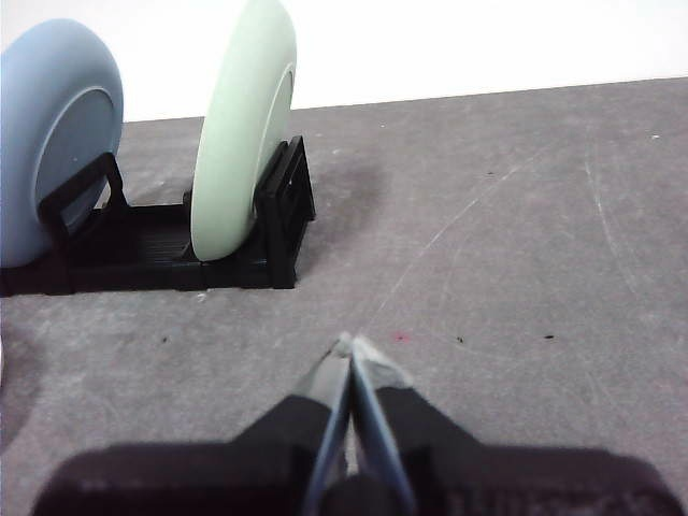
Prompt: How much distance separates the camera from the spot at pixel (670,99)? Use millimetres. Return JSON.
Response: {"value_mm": 612}

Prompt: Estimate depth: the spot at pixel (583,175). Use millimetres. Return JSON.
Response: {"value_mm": 467}

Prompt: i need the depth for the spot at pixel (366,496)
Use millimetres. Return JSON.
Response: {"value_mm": 108}

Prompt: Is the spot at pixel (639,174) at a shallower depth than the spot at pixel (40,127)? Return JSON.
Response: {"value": false}

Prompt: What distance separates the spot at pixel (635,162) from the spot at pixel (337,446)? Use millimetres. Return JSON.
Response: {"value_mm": 486}

